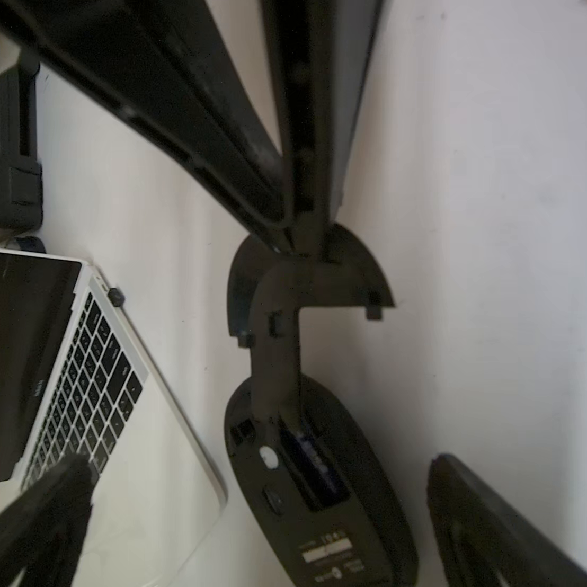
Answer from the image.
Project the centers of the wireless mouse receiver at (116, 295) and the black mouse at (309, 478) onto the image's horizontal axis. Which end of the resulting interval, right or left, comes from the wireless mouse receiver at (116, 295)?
Left
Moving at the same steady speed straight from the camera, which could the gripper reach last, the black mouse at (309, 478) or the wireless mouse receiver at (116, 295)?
The wireless mouse receiver
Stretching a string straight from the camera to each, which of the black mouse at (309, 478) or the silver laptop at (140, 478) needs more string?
The silver laptop
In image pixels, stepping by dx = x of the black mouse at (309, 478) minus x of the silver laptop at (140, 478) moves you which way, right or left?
Right
